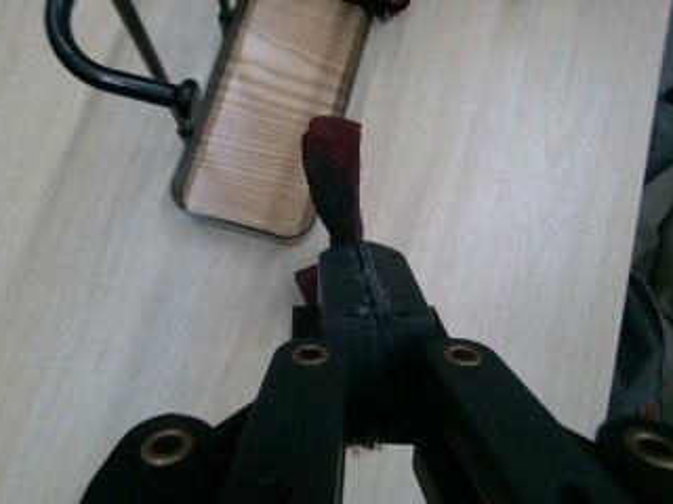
How far is the surface at column 497, row 330 from me, looking through this camera? Tell me briefly. -> Roughly 32.3 cm.
Compare the depth of the surface at column 659, row 351 and the surface at column 53, row 421. Which is farther? Tell me briefly. -> the surface at column 659, row 351
Taking depth into account, what's the distance between the surface at column 659, row 351 and the surface at column 377, row 118? Tell me briefly. -> My estimate is 28.8 cm.
